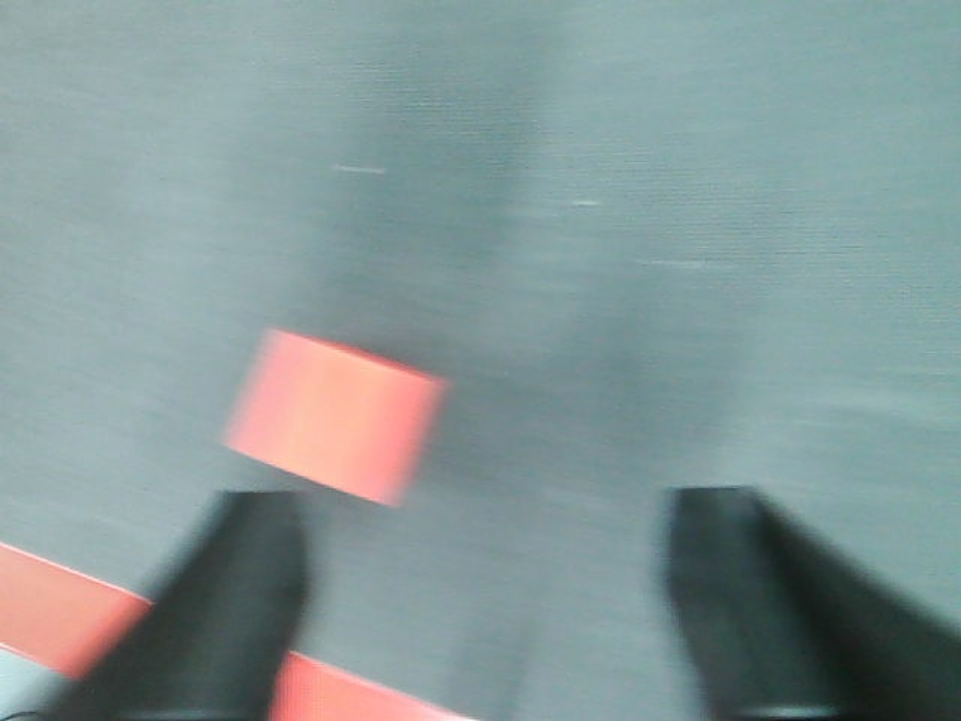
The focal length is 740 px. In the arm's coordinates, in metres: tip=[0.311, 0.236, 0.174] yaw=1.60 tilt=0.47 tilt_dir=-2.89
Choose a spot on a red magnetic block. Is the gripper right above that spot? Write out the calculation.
Red magnetic block: at (335, 413)
Where the gripper would land: (510, 467)
Offset right in the image ≈ -0.045 m
Offset up in the image ≈ 0.015 m
Image right, in the arm's axes = (cos(yaw), sin(yaw)) = (cos(1.60), sin(1.60)) = (-0.029, 1.000)
Image up, in the arm's axes = (-sin(yaw), cos(yaw)) = (-1.000, -0.029)
Move = offset right × image right + offset up × image up = -0.045 × (-0.029, 1.000) + 0.015 × (-1.000, -0.029) = (-0.014, -0.045) m
Target = tip + move = (0.311, 0.236) + (-0.014, -0.045) = (0.297, 0.191) m
Distance to move = √((-0.014)² + (-0.045)²) = 0.047 m
Lined up (within 0.02 m)? 0.047 ≥ 0.02, so no
